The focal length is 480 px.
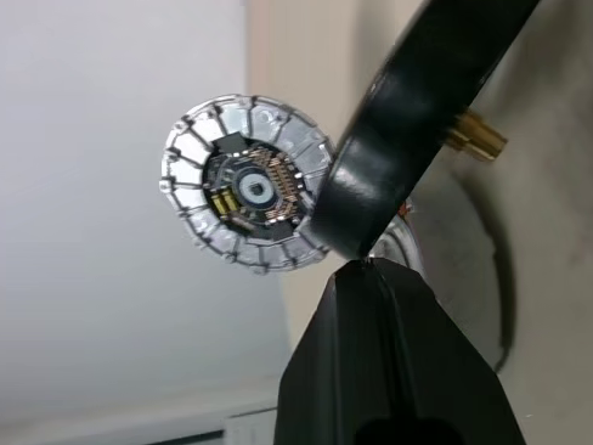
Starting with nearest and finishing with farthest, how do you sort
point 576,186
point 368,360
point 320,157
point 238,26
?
point 368,360, point 576,186, point 320,157, point 238,26

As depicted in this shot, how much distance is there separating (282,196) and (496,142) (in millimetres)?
146

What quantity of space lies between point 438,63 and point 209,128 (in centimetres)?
14.8

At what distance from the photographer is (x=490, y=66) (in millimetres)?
83

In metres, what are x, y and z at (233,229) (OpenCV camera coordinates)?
(-0.031, 0.004, 0.245)

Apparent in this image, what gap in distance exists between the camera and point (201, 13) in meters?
0.720

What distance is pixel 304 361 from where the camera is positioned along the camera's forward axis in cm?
7.2

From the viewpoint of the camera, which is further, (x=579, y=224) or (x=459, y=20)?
(x=579, y=224)

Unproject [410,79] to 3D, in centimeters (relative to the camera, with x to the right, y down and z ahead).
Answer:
(2.1, -2.6, 8.7)

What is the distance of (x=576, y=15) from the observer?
0.110 m

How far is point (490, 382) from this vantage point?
0.065m

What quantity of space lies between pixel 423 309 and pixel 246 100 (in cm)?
15.1

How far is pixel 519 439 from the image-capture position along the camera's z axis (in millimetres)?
59

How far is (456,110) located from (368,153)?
0.018 meters

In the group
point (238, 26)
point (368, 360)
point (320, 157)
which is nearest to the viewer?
point (368, 360)

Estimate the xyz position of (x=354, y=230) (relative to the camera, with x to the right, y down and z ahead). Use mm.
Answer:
(12, 2, 99)

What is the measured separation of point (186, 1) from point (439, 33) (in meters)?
0.703

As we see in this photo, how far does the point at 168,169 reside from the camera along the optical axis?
0.232 meters

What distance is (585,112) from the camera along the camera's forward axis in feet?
0.368

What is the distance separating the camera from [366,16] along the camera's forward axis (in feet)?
0.805

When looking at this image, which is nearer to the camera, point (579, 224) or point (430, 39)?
point (430, 39)

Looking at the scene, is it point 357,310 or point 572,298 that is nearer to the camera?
point 357,310

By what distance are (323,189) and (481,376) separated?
4.9cm
